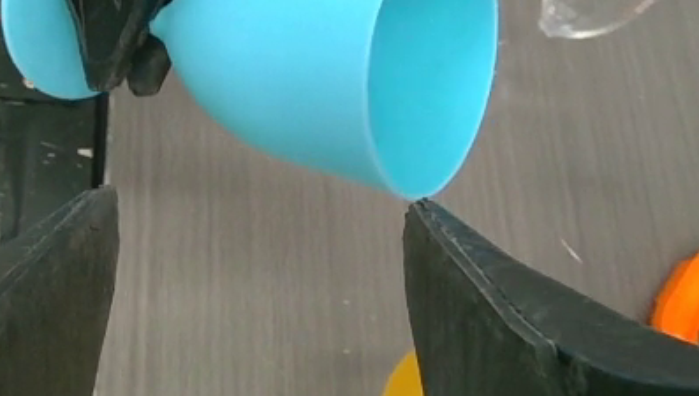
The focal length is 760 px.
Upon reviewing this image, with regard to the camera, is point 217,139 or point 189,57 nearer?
point 189,57

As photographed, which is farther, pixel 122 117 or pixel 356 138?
pixel 122 117

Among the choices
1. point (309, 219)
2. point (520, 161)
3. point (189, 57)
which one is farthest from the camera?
point (520, 161)

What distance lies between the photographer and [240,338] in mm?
530

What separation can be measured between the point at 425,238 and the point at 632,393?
0.233ft

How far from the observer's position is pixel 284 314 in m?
0.546

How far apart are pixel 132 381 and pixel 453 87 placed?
13.22 inches

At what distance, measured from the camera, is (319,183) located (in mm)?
581

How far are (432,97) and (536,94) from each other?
1.467 feet

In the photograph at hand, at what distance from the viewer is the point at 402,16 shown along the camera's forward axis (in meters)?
0.253

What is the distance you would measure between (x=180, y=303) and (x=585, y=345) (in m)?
0.466

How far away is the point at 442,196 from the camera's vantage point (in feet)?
2.031

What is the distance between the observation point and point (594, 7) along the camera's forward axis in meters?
0.509

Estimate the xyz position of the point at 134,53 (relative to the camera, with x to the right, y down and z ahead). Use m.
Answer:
(-0.083, -0.056, 0.284)

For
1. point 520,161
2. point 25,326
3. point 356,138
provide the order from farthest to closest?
1. point 520,161
2. point 356,138
3. point 25,326

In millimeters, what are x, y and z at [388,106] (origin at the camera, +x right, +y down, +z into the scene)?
(12, -31, 259)

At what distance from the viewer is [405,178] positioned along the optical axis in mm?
239

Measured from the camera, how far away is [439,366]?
0.120 metres

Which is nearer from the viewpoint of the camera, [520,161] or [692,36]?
[520,161]

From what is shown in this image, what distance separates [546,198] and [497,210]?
0.163 ft

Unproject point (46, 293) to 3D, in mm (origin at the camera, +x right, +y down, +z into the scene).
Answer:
(-41, 13, 101)

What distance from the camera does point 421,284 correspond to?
0.133 m

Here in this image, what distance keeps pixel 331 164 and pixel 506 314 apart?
13.4 centimetres
